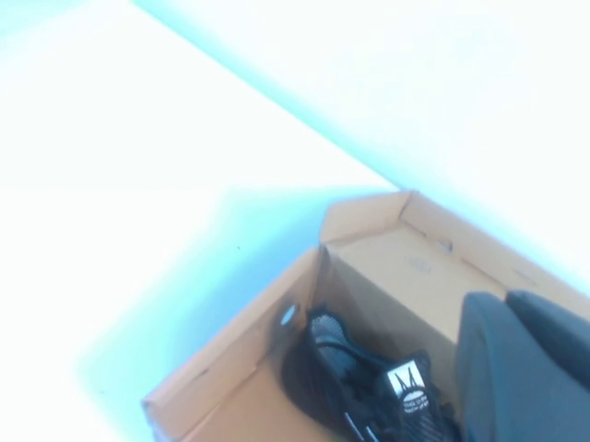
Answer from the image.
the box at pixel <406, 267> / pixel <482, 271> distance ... 14.1 centimeters.
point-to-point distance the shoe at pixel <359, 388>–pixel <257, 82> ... 54.4 centimeters.
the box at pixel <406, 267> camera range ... 56.4 centimeters.
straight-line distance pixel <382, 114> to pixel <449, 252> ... 19.1 centimeters.
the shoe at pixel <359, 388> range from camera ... 48.2 centimeters.
